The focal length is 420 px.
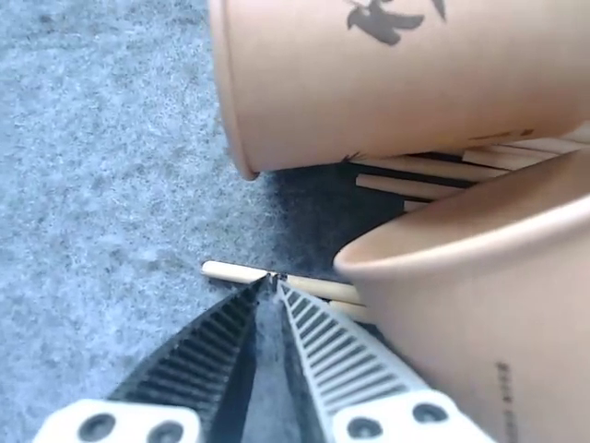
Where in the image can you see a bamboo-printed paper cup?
(478, 295)

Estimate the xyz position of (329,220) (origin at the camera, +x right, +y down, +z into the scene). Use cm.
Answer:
(1.1, -0.1, 13.8)

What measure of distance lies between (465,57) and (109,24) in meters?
0.147

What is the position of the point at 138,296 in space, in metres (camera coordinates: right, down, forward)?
(-0.054, 0.026, 0.144)

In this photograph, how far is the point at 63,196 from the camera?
0.516 feet

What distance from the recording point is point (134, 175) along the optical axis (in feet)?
0.501

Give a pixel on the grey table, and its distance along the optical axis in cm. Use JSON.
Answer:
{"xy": [100, 139], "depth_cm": 15.8}

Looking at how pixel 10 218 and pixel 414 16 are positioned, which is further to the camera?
pixel 10 218

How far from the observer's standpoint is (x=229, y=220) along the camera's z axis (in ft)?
0.471

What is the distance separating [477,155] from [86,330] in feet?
0.469

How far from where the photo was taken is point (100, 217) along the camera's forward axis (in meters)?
0.153

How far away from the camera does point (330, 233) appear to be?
0.451ft

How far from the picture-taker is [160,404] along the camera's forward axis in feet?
0.260

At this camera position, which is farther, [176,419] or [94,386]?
[94,386]

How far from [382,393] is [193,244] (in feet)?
0.282

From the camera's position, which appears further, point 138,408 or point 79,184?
point 79,184

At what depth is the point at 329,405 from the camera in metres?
0.079

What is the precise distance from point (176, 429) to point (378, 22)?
81mm

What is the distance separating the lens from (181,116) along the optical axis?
6.06 inches

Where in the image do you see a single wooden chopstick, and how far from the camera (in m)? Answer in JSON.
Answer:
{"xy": [235, 271], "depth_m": 0.136}
